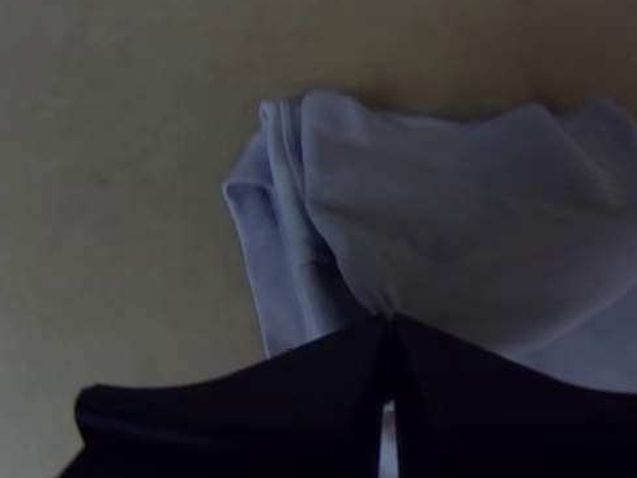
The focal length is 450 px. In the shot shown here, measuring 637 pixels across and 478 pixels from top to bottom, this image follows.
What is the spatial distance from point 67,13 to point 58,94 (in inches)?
3.19

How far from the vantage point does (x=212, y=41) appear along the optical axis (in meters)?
0.25

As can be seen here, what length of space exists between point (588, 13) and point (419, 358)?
1.117 feet

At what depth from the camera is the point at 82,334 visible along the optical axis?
0.619 ft

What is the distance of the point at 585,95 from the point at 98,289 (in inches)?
11.88

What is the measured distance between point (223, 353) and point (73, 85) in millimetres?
186

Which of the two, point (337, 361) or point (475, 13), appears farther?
point (475, 13)

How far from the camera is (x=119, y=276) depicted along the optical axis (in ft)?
0.65

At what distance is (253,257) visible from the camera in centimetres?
19.9

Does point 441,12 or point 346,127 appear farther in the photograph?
point 441,12

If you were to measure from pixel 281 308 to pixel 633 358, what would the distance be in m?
0.18

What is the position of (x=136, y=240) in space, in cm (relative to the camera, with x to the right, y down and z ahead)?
(-8.8, 0.2, 20.5)

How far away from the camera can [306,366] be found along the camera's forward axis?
0.236 ft

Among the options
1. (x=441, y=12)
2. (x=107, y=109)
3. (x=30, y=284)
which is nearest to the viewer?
(x=30, y=284)

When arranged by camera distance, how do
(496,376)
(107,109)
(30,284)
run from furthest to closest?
(107,109), (30,284), (496,376)

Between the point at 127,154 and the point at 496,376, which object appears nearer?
the point at 496,376

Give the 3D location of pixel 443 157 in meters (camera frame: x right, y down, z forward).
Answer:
(0.058, -0.038, 0.203)

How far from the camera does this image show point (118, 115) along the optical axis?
9.05 inches

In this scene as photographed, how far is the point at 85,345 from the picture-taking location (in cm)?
18.7

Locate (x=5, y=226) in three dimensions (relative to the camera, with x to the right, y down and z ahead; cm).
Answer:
(-17.5, -0.3, 20.6)

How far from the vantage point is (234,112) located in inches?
9.06

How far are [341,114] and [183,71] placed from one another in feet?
0.34

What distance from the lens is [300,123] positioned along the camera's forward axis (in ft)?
0.67
